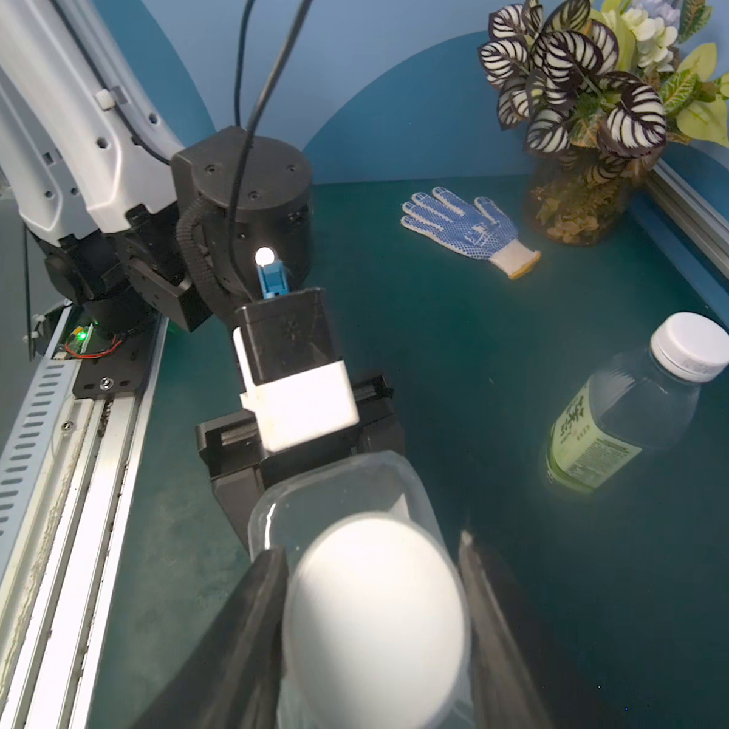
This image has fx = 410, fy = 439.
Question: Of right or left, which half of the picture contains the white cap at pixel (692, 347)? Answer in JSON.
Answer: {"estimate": "right"}

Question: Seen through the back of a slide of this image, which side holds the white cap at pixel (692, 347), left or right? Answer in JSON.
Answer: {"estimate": "left"}

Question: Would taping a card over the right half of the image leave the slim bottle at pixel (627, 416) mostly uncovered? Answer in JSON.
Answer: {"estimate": "no"}

